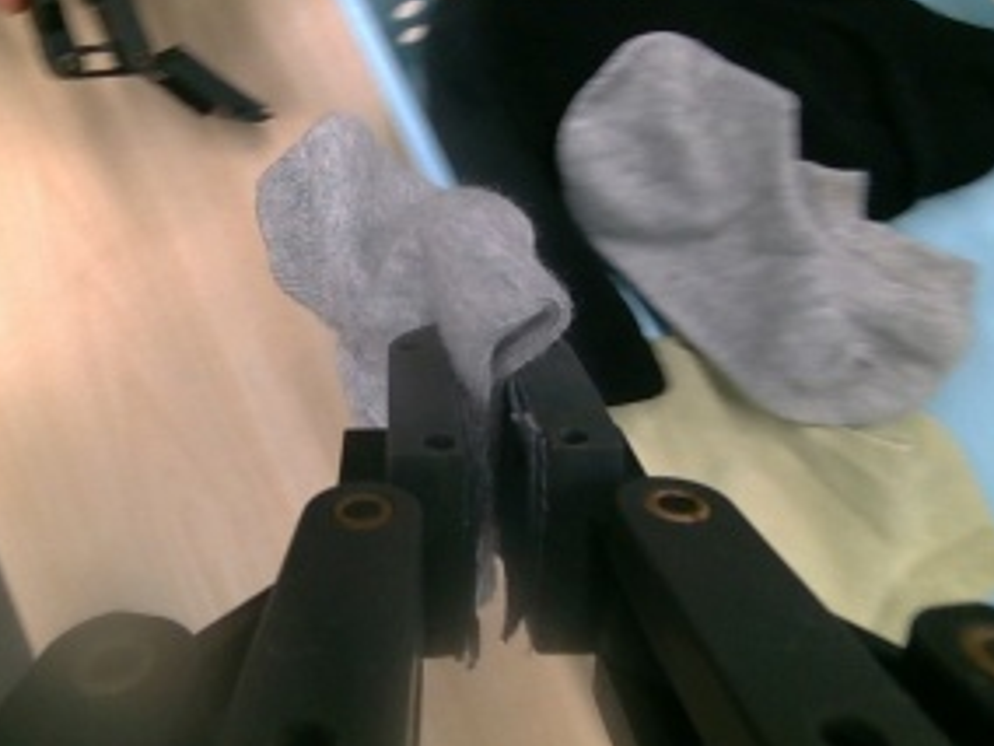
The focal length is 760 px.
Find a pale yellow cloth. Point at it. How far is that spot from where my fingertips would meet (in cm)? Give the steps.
Where the fingertips would meet: at (464, 387), depth: about 11.2 cm
Pale yellow cloth: at (855, 495), depth: about 24.4 cm
Forward = object depth - fingertip depth = 24.4 - 11.2 = 13.2 cm
Right of the fingertips: about 13.7 cm
Down from the fingertips: about 4.3 cm
Distance = sqrt(forward^2 + right^2 + down^2) = sqrt(13.2^2 + 13.7^2 + 4.3^2) = 19.5 cm
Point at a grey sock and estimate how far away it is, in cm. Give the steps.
Position in the image: (817, 302)
Edge pixels: (595, 76), (923, 397)
Span in the image = sqrt((923 - 595)^2 + (397 - 76)^2) = 459 px
Actual span: about 14.5 cm
Depth = focal length * actual span / span in the image = 760 * 14.5 / 459 = 24.0 cm
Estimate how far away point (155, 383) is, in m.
0.28
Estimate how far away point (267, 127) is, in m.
0.28
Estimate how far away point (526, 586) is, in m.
0.08
